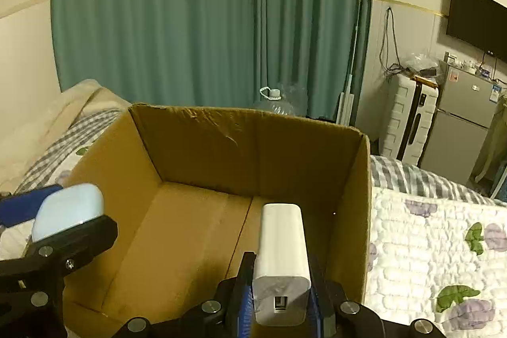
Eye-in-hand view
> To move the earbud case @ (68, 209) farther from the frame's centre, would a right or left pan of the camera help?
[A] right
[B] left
A
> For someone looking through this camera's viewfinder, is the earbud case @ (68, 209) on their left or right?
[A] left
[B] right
A
